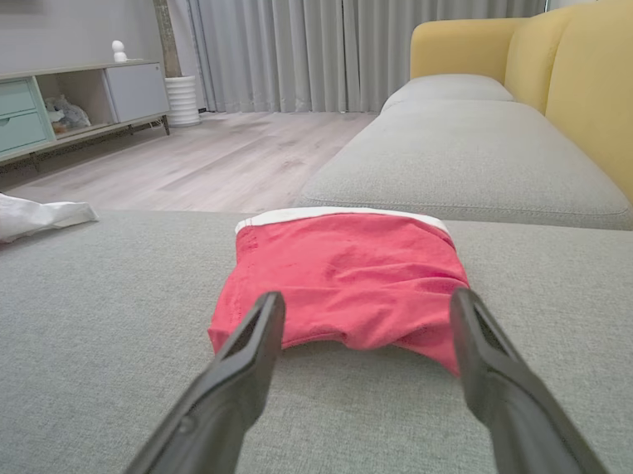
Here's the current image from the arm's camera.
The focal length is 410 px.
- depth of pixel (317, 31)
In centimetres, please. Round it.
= 354
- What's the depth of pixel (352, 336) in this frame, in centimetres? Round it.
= 21
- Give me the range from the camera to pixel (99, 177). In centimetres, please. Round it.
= 218
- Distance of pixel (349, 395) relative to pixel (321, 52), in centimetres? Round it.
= 375
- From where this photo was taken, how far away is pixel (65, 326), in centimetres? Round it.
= 31
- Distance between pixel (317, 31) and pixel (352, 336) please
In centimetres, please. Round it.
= 376
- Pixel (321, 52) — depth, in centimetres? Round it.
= 359
